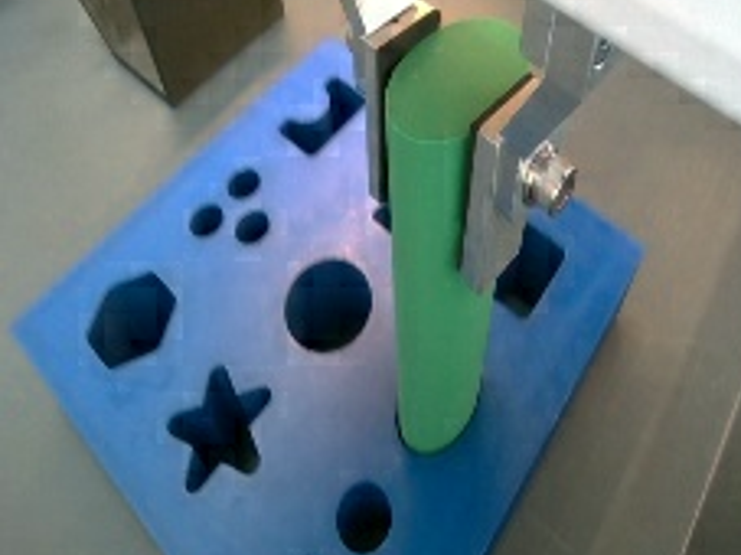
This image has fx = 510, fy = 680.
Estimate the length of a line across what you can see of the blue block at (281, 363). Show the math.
Physical size ≈ 23.1 cm
Edge pixels: (101, 245), (507, 512)
Size in pixels = √((507 - 101)² + (512 - 245)²) = 486 px
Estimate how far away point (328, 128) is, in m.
0.32
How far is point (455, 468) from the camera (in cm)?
21.7
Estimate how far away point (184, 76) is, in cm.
39.1
